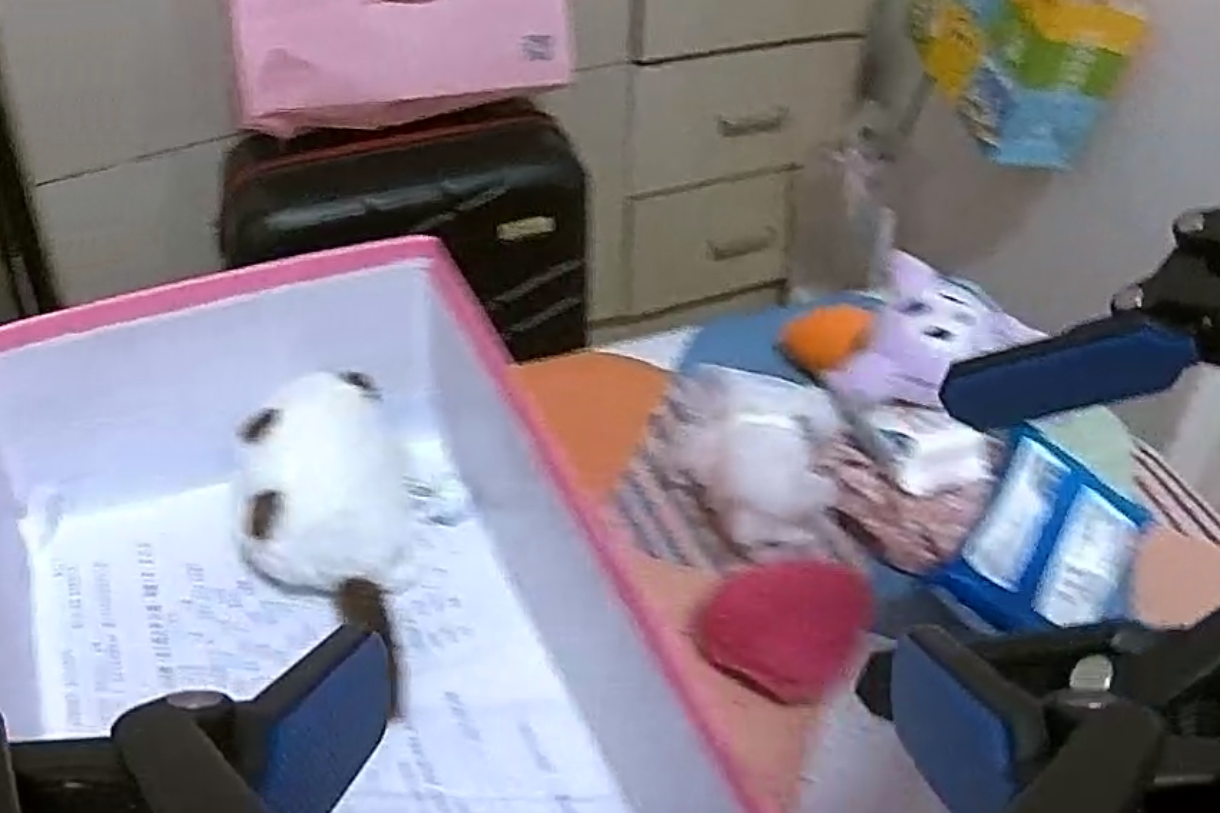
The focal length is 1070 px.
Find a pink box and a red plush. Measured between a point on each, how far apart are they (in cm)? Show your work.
Pink box: at (88, 587), depth ~ 40.7 cm
Red plush: at (779, 626), depth ~ 38.5 cm
Gap in the image plane ~ 28.4 cm
Depth gap = 40.7 - 38.5 = 2.2 cm
Distance = sqrt(gap in the image plane**2 + depth gap**2) = sqrt(28.4**2 + 2.2**2) = 28.5 cm
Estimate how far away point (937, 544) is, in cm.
43.4
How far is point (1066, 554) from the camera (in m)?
0.42
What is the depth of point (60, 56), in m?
0.92
